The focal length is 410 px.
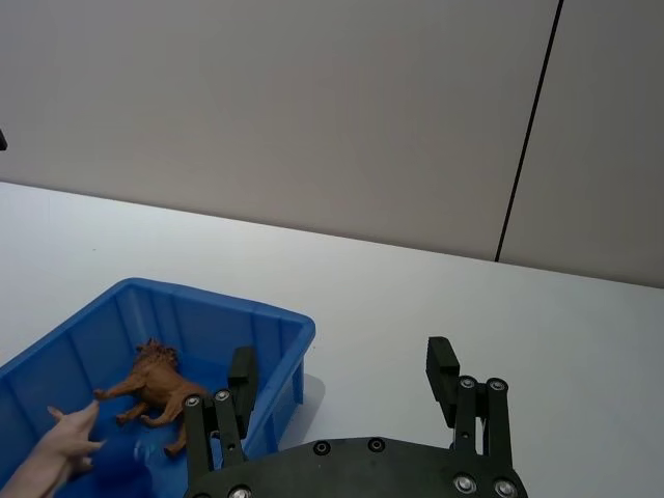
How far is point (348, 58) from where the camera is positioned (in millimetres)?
466

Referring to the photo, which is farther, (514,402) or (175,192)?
(175,192)

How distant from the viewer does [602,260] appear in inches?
19.15

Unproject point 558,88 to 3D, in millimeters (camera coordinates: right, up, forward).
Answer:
(236, 166, 418)

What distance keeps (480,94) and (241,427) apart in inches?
16.73

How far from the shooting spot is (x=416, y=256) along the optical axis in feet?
1.730

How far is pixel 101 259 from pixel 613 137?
1.978 feet

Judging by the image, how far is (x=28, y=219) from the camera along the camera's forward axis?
593mm

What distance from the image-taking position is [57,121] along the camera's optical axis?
0.619m

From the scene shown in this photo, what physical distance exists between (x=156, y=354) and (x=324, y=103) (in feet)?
1.117

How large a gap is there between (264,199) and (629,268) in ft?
1.547

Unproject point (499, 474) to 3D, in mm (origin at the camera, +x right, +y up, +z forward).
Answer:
(45, -59, 106)

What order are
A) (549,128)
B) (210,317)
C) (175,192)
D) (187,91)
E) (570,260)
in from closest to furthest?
1. (210,317)
2. (549,128)
3. (570,260)
4. (187,91)
5. (175,192)

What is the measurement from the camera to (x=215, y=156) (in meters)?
0.575

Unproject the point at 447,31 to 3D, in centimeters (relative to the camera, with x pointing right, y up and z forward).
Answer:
(12.3, 22.9, 42.5)

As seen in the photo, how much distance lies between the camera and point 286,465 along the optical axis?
110 mm

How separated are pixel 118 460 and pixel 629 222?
54.4 centimetres

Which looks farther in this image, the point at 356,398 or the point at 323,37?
the point at 323,37

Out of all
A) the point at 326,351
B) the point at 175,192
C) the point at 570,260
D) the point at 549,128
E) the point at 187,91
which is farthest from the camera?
the point at 175,192

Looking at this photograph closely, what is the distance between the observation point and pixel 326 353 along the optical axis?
38.4 centimetres

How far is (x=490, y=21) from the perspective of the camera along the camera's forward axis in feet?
1.343

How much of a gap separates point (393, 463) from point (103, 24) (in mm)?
625

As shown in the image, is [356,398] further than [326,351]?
No
